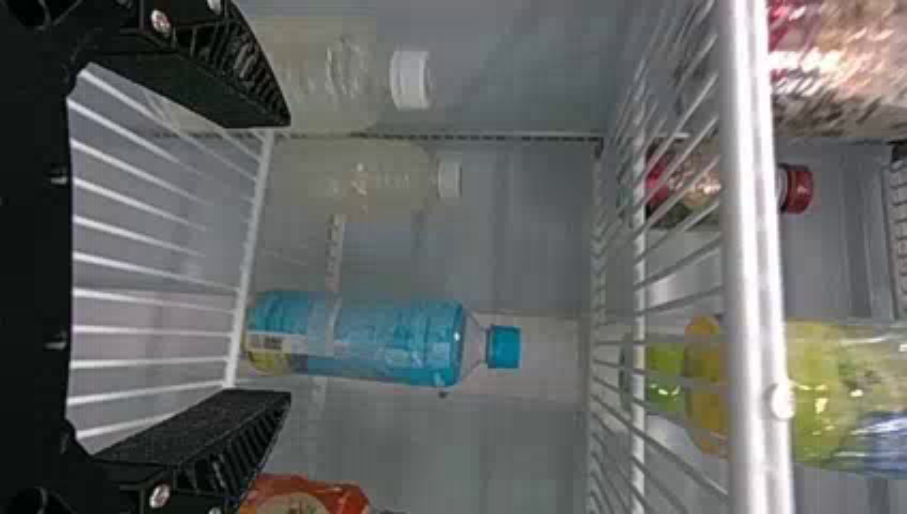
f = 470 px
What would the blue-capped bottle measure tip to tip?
From one end to the other, the blue-capped bottle is roughly 7.7 inches.
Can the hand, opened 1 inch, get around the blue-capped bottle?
No
